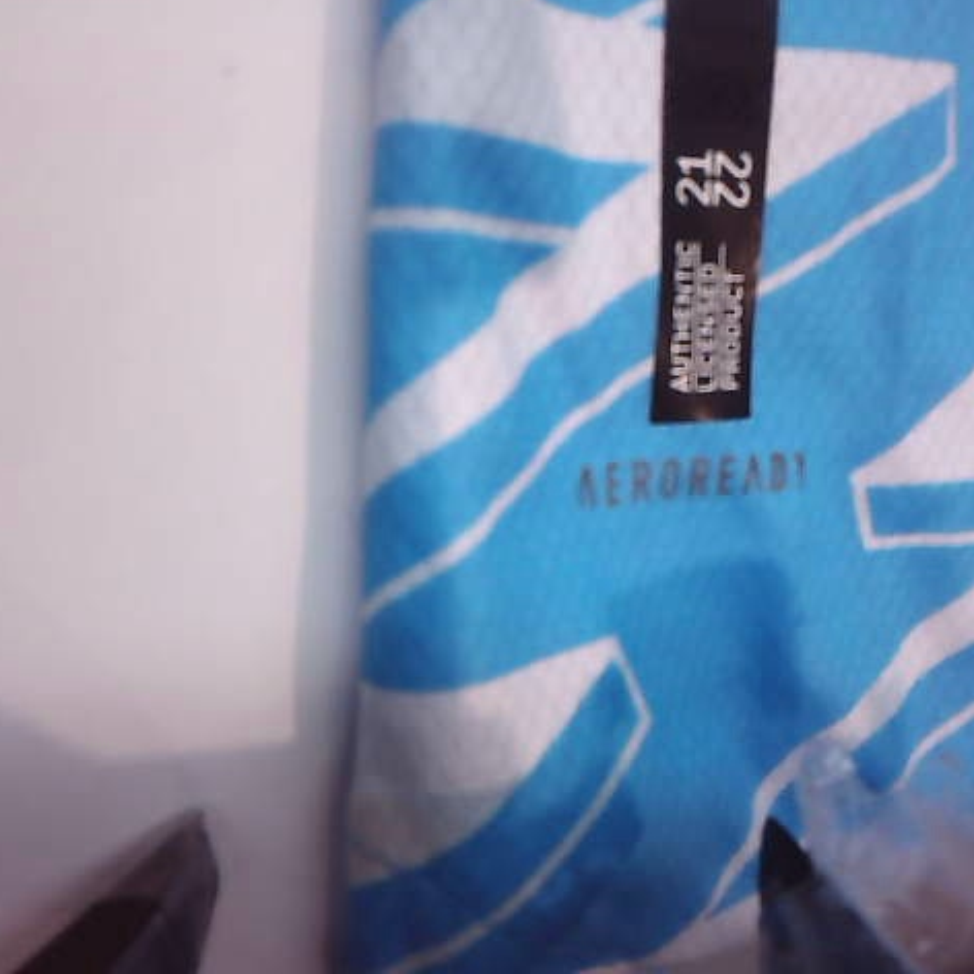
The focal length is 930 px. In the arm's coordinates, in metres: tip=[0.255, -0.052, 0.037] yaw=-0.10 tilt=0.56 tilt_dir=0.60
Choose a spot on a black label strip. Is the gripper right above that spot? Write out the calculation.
Black label strip: at (712, 201)
Spot straight below the gripper: (433, 798)
Offset right in the image ~ 0.035 m
Offset up in the image ~ 0.069 m
Image right, in the arm's axes = (cos(yaw), sin(yaw)) = (cos(-0.10), sin(-0.10)) = (0.995, -0.100)
Image up, in the arm's axes = (-sin(yaw), cos(yaw)) = (0.100, 0.995)
Move = offset right * image right + offset up * image up = 0.035 * (0.995, -0.100) + 0.069 * (0.100, 0.995) = (0.042, 0.065) m
New position = tip + move = (0.255, -0.052) + (0.042, 0.065) = (0.297, 0.013) m
Distance to move = sqrt(0.042**2 + 0.065**2) = 0.077 m
Lined up (within 0.02 m)? 0.077 >= 0.02, so no
